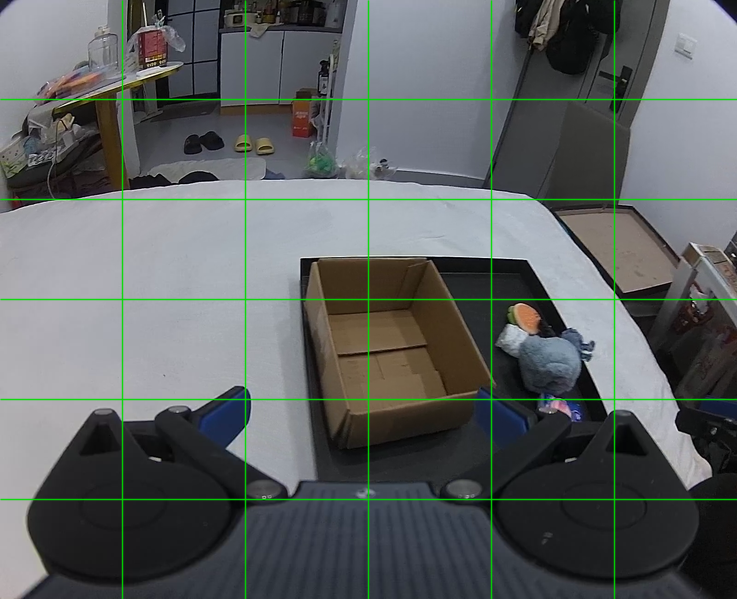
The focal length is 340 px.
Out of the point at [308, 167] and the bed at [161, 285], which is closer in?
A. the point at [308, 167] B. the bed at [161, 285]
B.
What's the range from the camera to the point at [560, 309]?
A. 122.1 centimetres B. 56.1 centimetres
B.
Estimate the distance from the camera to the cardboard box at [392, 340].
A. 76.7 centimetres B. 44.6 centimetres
B.
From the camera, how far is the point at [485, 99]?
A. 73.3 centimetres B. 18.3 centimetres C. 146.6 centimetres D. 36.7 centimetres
C.
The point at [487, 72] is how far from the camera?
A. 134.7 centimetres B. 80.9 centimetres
A.
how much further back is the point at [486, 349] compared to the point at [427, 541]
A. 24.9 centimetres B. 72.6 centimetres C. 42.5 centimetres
C.
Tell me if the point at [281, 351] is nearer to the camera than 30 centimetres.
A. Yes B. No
B.
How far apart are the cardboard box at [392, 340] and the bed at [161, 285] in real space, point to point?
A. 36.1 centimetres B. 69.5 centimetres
A.
